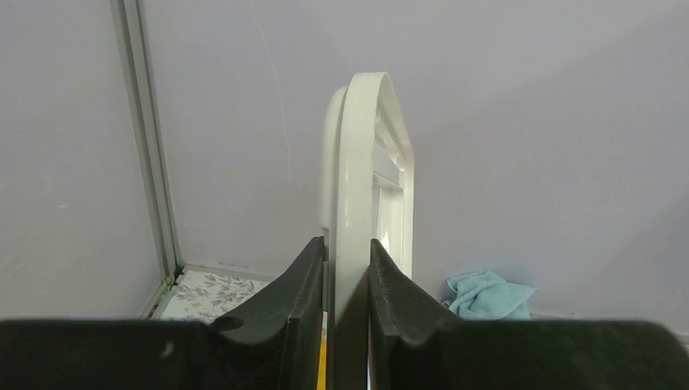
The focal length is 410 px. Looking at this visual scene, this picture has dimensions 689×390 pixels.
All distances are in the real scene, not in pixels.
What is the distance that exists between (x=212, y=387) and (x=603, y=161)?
0.729 m

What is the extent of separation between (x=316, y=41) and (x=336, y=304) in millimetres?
519

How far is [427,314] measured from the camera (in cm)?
8.0

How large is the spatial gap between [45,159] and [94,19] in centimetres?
18.9

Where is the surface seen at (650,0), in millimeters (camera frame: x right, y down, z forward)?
(393, -249, 504)

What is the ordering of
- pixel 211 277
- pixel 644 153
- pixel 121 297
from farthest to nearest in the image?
pixel 211 277
pixel 121 297
pixel 644 153

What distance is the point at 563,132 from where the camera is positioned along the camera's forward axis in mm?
607

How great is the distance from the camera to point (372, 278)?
105 millimetres

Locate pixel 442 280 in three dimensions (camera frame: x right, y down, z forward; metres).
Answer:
(0.193, 0.168, 0.791)

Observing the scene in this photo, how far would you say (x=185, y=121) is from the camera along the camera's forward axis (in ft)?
2.151

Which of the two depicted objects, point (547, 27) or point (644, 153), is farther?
point (644, 153)

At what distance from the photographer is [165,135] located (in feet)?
2.204

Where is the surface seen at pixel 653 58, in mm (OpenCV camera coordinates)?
(425, -187, 540)

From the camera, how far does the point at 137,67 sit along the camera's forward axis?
59.4 cm

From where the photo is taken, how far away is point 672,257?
2.340 feet

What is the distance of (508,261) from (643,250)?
236mm

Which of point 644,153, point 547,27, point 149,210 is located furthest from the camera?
point 149,210

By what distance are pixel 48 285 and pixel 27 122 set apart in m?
0.203

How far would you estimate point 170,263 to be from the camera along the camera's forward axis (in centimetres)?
80.7

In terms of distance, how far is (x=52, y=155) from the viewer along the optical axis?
48.2 centimetres

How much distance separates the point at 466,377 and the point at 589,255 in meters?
0.827

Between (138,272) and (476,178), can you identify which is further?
(138,272)

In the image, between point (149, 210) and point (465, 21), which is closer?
point (465, 21)
